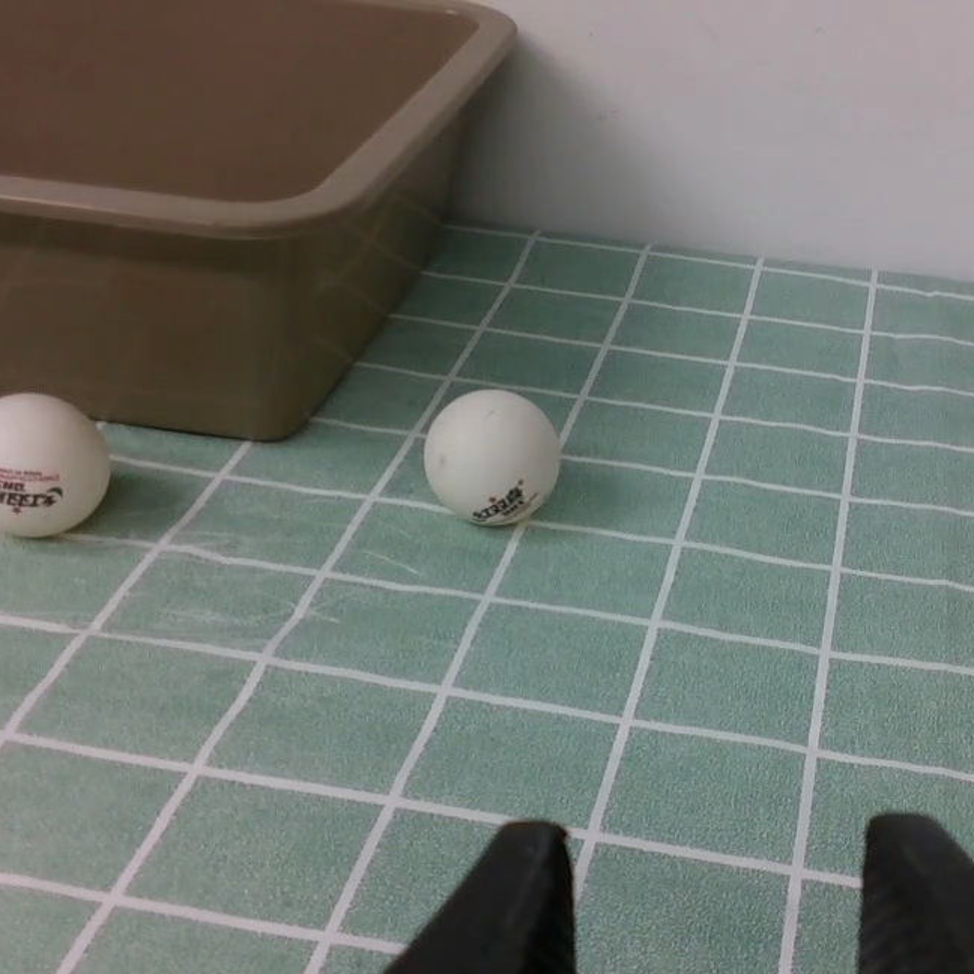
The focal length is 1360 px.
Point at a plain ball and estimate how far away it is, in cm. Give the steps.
Pixel: (29, 448)
Endpoints: (31, 394), (31, 537)
Size in pixels = 537 - 394 = 143 px
Actual size ≈ 4.0 cm
Distance from the camera = focal length × actual size / size in pixels = 1360 × 4.0 / 143 = 38.0 cm
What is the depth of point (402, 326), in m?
0.513
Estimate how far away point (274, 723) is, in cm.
34.0
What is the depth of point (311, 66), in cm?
54.5
